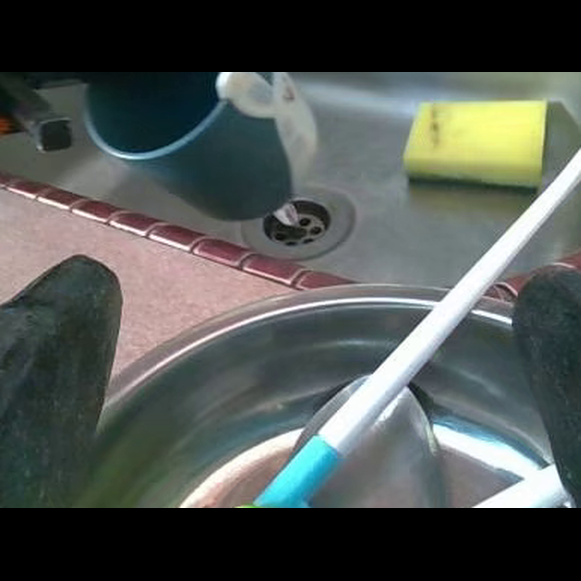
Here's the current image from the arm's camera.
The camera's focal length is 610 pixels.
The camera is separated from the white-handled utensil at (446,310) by 5.2 inches.
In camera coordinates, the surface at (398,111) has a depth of 19.5 inches.
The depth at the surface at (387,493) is 5.1 inches.
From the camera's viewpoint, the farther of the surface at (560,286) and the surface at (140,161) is the surface at (140,161).
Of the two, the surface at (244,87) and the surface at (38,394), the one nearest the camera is the surface at (38,394).
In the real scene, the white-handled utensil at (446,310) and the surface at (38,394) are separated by 3.5 inches, point to point.
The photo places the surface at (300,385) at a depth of 5.7 inches.
